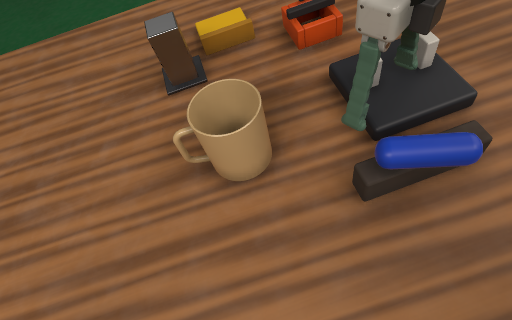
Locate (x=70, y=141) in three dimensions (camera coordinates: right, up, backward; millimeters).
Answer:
(-382, 38, -676)

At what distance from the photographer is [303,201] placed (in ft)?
1.67

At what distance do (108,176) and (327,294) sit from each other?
17.01 inches

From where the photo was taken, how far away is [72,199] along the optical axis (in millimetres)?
593

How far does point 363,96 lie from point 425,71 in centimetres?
23.2

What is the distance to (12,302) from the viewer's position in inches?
19.86

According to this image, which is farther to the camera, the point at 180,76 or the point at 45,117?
the point at 45,117

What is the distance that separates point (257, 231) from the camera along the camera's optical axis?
0.50 metres

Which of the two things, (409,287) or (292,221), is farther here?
(292,221)

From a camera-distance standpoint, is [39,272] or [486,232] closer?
[486,232]

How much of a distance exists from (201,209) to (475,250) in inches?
15.41

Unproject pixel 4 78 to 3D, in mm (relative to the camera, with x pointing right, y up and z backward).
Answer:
(-649, 210, -848)

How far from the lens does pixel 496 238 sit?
1.416ft

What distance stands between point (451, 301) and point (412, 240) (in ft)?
0.27

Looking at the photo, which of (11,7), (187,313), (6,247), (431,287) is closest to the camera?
(431,287)

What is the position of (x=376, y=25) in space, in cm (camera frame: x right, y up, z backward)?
(12.5, 14.0, -34.1)

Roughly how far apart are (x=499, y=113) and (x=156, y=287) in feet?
1.97

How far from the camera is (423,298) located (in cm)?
40.9

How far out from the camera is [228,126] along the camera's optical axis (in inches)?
22.93

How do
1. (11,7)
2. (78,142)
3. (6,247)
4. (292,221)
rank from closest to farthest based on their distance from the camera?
(292,221)
(6,247)
(78,142)
(11,7)

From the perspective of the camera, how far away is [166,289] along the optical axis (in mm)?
473

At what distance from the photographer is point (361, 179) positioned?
1.501ft

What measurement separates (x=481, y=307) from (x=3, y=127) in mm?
941
